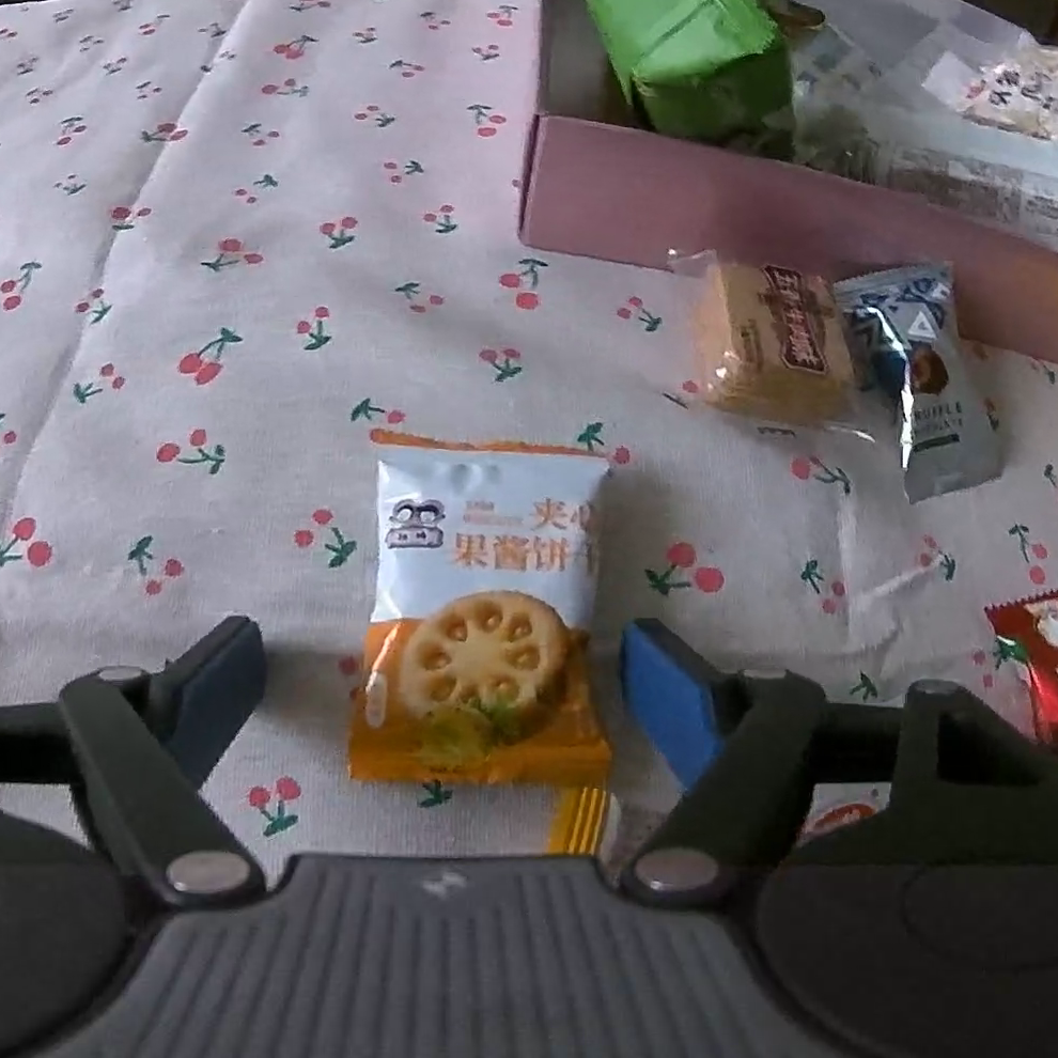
Would the claim 'the green packet @ <694, 49> sits to the left of the orange-white cracker packet @ <475, 686> from the camera's view' be a mistake?
[1] no [2] yes
[2] yes

A sideways reach starts at the green packet @ <694, 49> and ends at the orange-white cracker packet @ <475, 686>. Which image direction is that, right or left?
[1] left [2] right
[1] left

